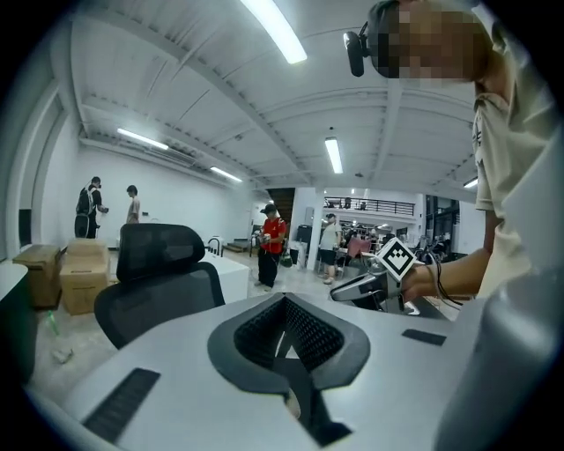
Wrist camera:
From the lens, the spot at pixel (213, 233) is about 4.68 m away.
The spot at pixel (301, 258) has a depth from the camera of 3.77 m.
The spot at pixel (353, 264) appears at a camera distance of 3.61 m.
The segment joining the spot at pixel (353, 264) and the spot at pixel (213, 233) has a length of 4.93 m.
